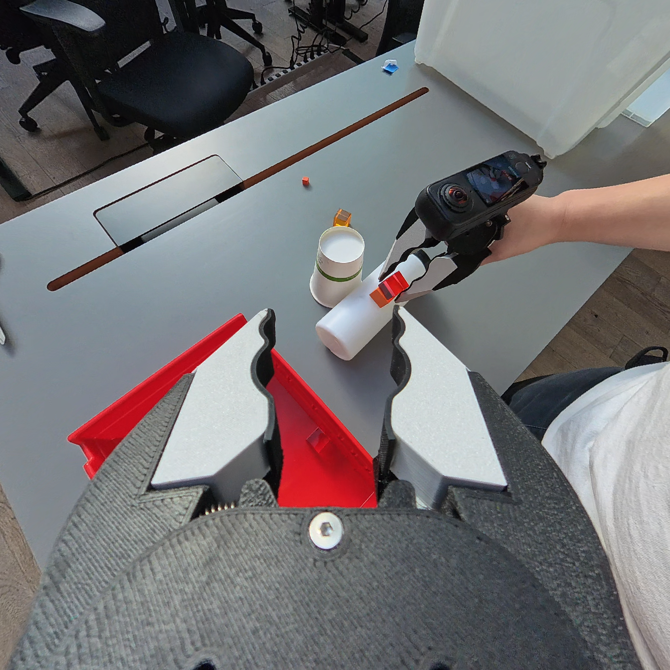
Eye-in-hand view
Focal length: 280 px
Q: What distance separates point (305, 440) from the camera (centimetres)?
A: 38.9 centimetres
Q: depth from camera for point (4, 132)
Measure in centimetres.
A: 155.1 centimetres
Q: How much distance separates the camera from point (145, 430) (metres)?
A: 0.073 metres
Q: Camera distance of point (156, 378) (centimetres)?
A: 31.2 centimetres
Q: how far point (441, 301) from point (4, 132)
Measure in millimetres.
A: 2509 millimetres
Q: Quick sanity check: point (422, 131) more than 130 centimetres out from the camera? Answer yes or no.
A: no
